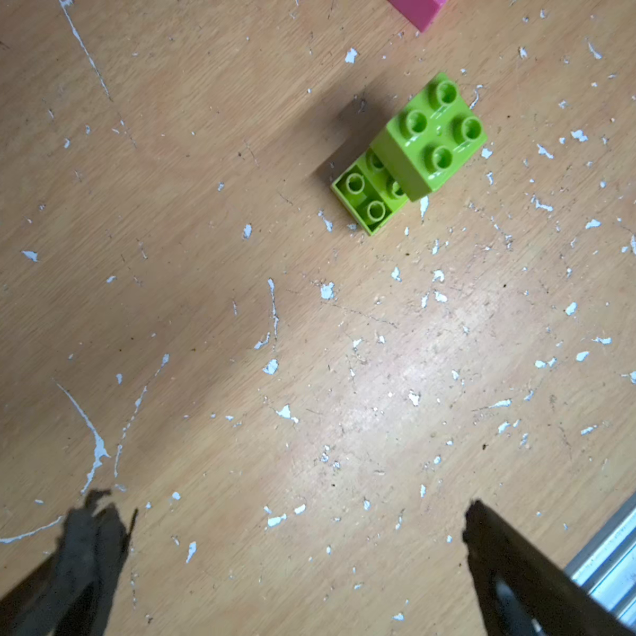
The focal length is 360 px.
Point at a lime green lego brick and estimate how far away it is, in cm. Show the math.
Pixel: (429, 140)
Endpoints: (402, 110), (458, 168)
Size in pixels = sqrt((458 - 402)^2 + (168 - 110)^2) = 81 px
True size ≈ 3.0 cm
Distance = focal length * true size / size in pixels = 360 * 3.0 / 81 = 13.3 cm
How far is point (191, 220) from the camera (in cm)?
18.6
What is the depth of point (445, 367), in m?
0.21
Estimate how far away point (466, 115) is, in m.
0.14
